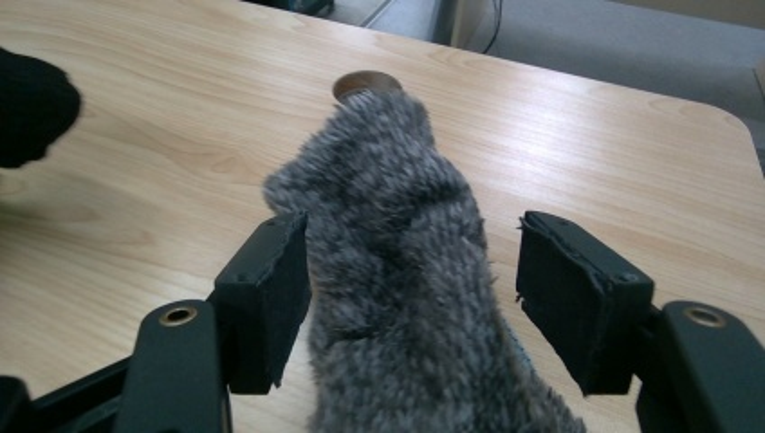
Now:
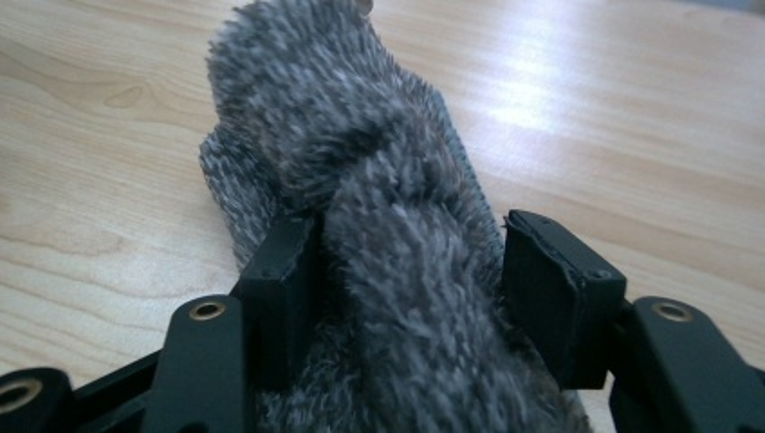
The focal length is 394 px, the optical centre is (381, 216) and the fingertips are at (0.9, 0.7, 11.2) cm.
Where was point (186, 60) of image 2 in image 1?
[266, 136]
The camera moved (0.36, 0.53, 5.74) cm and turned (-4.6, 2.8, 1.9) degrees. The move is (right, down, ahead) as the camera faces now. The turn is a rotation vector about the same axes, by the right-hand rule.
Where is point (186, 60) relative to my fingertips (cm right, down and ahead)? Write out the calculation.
Same point in image 1: (266, 136)
Lens distortion: small
With the camera's turn undone = (266, 136) rotated by (4.6, -2.8, -1.9) degrees = (239, 105)
Parallax in x = 239 - 186 = 53 px
Pixels from centre = 239 - 381 = -142 px
Depth = (focal length * move right - pixels from centre * move ahead) / parallax = (394 * 0.36 - (-142) * 5.74) / 53 = (141.84 - (-815.08)) / 53 = 956.92 / 53 = 18.1 cm
Right of the camera = (x - centre x) * depth / focal length = (186 - 381) * 18.1 / 394 = -9.0 cm
Down from the camera = (y - centre y) * depth / focal length = (60 - 216) * 18.1 / 394 = -7.2 cm
Offset = (right, down, depth) - fingertips = (-9.0, -7.2, 18.1) - (0.9, 0.7, 11.2) = (-9.9, -7.9, 6.9) cm
Between the fingers? no
